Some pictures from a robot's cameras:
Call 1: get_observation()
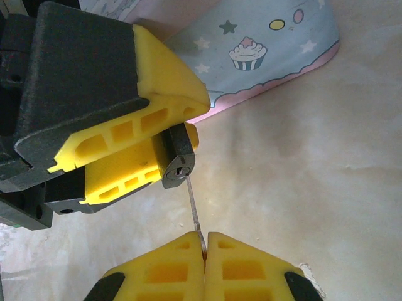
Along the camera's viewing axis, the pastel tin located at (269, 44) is 0.113 meters out.
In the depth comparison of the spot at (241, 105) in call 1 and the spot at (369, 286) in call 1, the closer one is the spot at (369, 286) in call 1.
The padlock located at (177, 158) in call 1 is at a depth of 0.105 meters.
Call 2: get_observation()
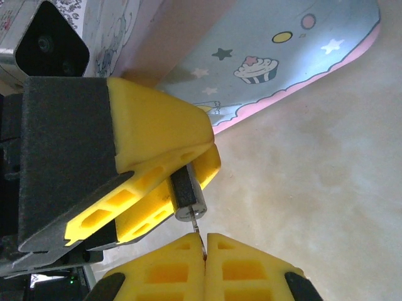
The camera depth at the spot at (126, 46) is 0.091 meters.
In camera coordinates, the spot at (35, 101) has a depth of 0.076 meters.
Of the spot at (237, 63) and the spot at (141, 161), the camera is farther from the spot at (237, 63).
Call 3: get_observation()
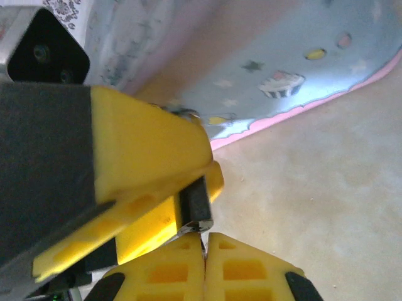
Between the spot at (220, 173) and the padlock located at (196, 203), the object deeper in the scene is the spot at (220, 173).
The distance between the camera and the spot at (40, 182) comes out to 0.054 meters.
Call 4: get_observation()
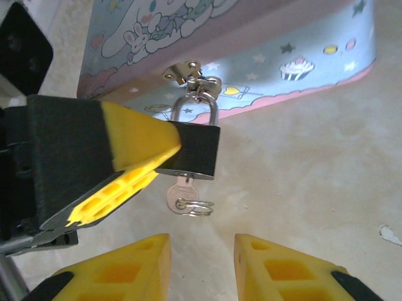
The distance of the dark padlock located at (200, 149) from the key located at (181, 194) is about 0.025 meters.
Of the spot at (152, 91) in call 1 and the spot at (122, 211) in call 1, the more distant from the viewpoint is the spot at (122, 211) in call 1.
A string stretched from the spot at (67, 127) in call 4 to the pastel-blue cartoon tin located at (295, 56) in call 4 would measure 0.107 meters.
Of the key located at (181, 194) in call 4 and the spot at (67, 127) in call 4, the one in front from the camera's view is the spot at (67, 127) in call 4.
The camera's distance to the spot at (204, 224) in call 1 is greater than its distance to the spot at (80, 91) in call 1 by 0.055 meters.
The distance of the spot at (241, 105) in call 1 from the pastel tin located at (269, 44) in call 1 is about 0.040 meters.
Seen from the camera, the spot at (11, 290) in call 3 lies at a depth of 0.067 meters.
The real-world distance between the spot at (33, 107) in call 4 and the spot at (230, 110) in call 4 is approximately 0.114 meters.
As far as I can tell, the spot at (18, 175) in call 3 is 0.054 meters from the camera.
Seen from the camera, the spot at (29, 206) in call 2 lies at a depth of 0.067 meters.
